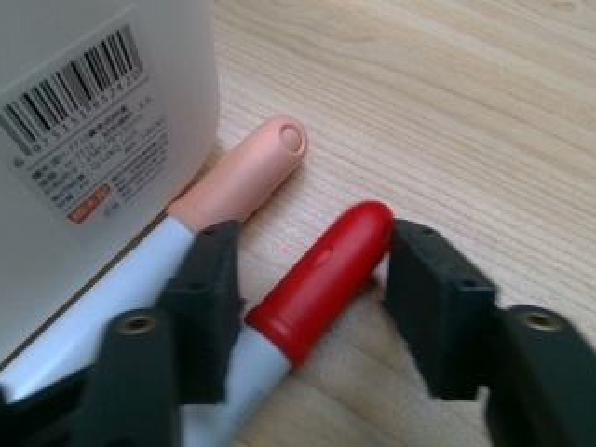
Should the red cap at [325, 267] go down or up in the frame in order to reach the pink cap at [246, 176]?
up
Is the pink cap at [246, 176] less than 1.1 inches wide? Write 1 for yes and 0 for no.
1
